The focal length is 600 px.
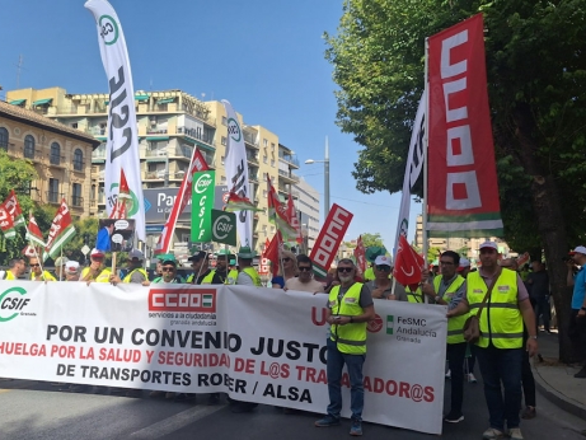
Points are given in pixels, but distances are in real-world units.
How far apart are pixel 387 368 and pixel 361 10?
14393 millimetres

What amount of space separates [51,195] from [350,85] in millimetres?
46208

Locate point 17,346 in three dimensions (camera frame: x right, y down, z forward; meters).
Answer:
(-3.49, 1.60, 7.65)

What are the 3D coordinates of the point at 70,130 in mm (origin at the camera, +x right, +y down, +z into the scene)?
(-21617, -8706, 58810)

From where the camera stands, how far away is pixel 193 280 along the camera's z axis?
9788mm

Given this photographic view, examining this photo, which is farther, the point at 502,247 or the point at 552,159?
the point at 502,247

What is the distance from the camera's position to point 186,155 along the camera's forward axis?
7368 centimetres

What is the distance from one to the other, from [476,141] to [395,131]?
8269 millimetres

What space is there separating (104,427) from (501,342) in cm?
384

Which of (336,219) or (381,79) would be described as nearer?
(336,219)

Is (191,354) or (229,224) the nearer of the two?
(191,354)

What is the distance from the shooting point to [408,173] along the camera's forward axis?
8.07m

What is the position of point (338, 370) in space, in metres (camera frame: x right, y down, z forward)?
(0.45, 1.47, 5.89)

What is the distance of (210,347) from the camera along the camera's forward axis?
22.8 ft

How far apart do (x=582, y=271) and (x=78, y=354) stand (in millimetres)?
6807

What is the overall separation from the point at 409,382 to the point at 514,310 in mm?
1250

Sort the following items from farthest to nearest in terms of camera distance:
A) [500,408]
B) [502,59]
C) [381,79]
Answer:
[381,79] → [502,59] → [500,408]

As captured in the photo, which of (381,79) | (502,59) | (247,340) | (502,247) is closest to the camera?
(247,340)

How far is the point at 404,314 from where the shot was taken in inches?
240

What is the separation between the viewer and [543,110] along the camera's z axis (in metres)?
10.8

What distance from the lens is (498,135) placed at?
11.5 metres

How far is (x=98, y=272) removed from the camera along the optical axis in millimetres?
9130

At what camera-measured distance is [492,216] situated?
6429 mm
